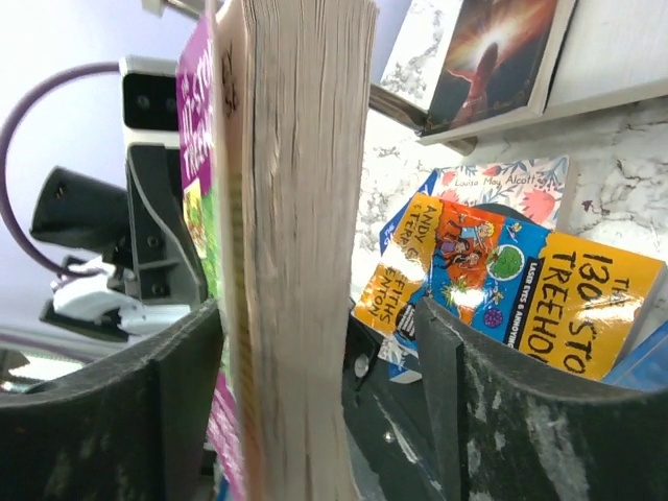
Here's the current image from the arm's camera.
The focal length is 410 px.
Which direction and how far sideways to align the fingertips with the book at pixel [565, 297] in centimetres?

Right by 15.7 centimeters.

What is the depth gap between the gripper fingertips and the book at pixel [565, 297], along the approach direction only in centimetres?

6.9 centimeters.

